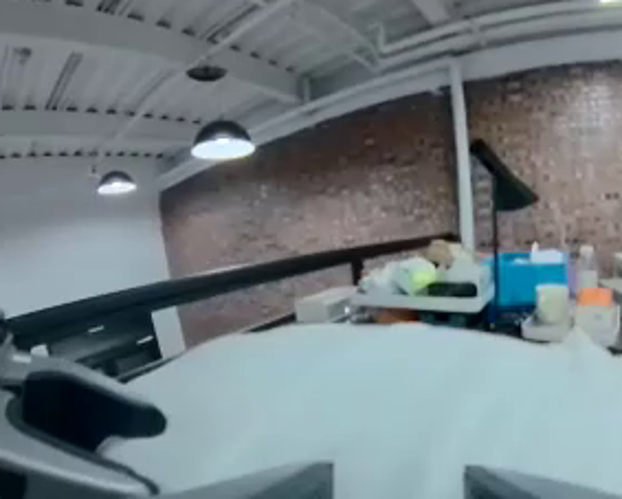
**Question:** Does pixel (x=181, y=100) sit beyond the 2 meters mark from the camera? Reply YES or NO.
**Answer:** YES

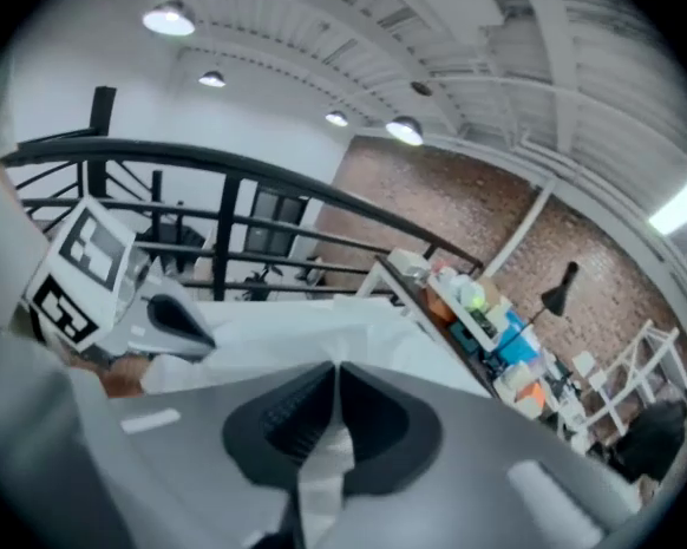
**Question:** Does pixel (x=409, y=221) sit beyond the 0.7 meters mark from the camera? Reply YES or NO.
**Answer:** YES

